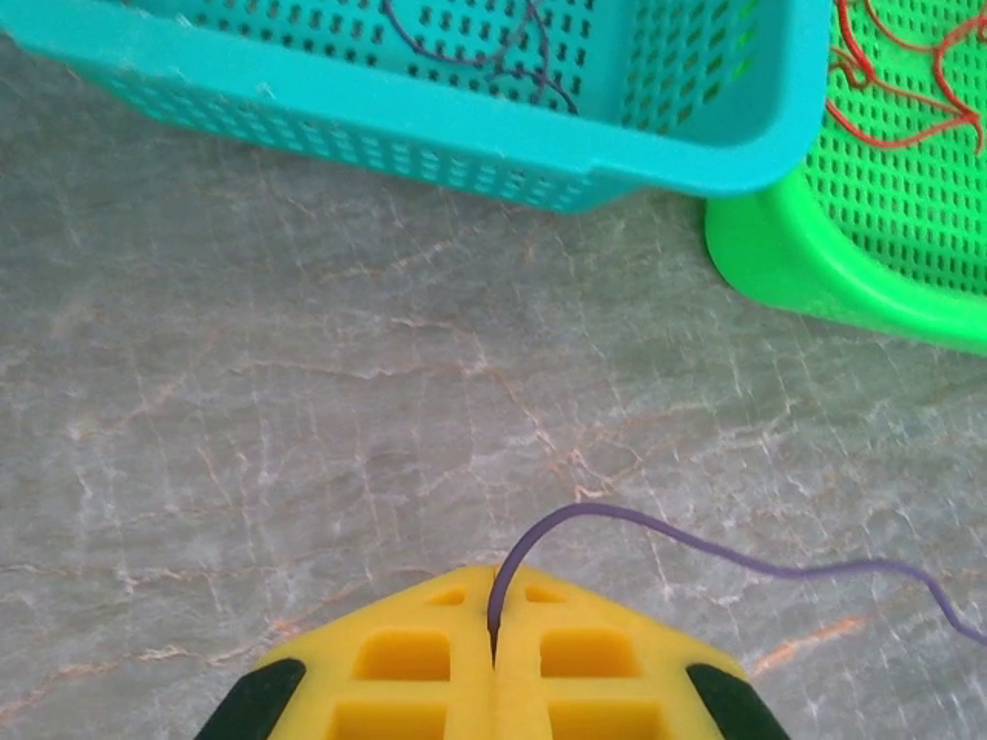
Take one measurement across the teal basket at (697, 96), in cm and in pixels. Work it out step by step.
Physical size ≈ 23.0 cm
Edge pixels: (134, 106), (822, 106)
Size in the image = 822 - 134 = 688 px
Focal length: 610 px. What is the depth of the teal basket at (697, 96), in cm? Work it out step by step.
Distance = focal length * physical size / size in the image = 610 * 23.0 / 688 = 20.4 cm
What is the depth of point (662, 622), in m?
0.244
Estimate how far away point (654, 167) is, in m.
0.154
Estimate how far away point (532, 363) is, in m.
0.253
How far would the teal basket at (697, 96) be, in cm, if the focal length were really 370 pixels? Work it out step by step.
Distance = focal length * physical size / size in the image = 370 * 23.0 / 688 = 12.4 cm
